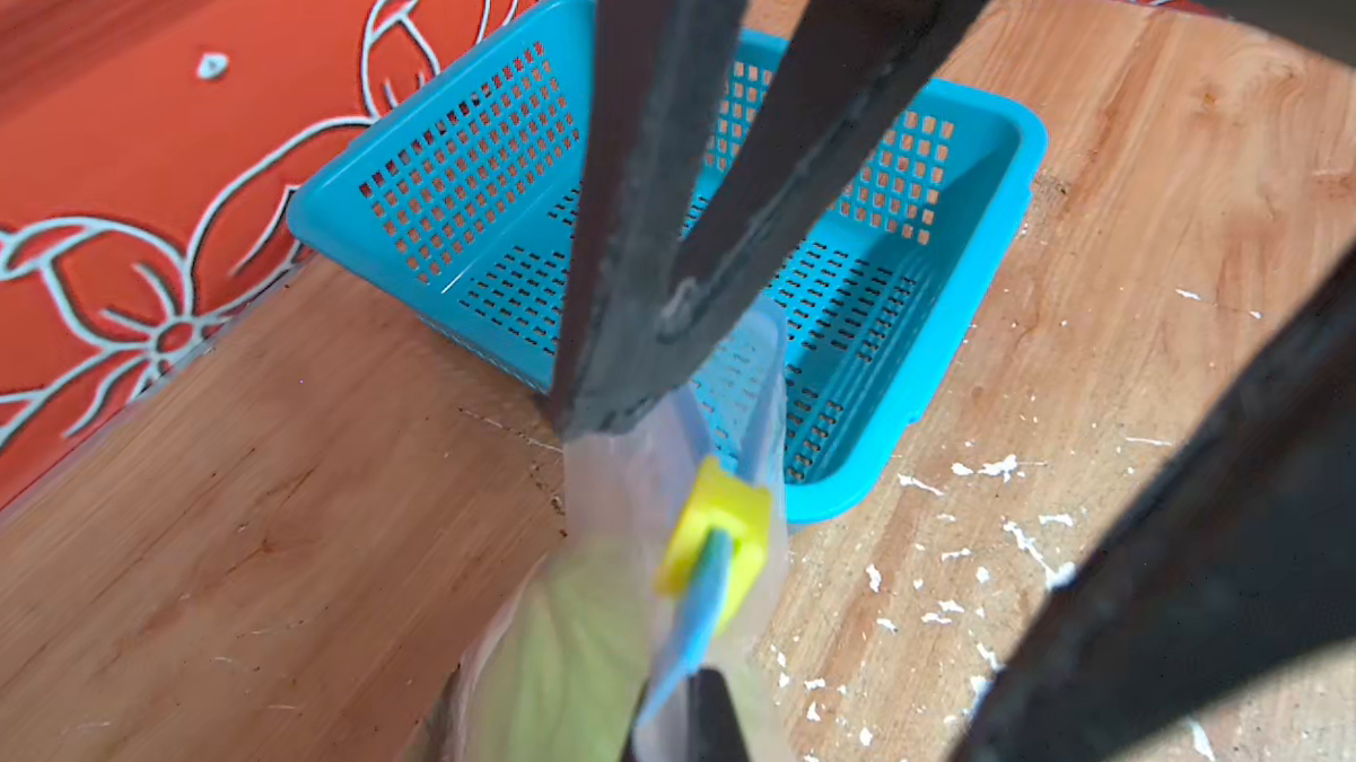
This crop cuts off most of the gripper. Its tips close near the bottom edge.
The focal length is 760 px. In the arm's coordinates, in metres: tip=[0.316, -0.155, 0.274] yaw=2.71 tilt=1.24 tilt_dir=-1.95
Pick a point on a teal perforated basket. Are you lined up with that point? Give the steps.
Teal perforated basket: pixel (438, 210)
Spot straight below the gripper: (672, 714)
Gap right in the image ~ -0.186 m
Gap up in the image ~ 0.354 m
Image right, in the arm's axes = (cos(yaw), sin(yaw)) = (cos(2.71), sin(2.71)) = (-0.908, 0.418)
Image up, in the arm's axes = (-sin(yaw), cos(yaw)) = (-0.418, -0.908)
Move = gap right * image right + gap up * image up = -0.186 * (-0.908, 0.418) + 0.354 * (-0.418, -0.908) = (0.021, -0.399) m
Goal = tip + move = (0.316, -0.155) + (0.021, -0.399) = (0.337, -0.554) m
Distance to move = sqrt(0.021**2 + (-0.399)**2) = 0.400 m
Lined up (within 0.02 m)? 0.400 >= 0.02, so no
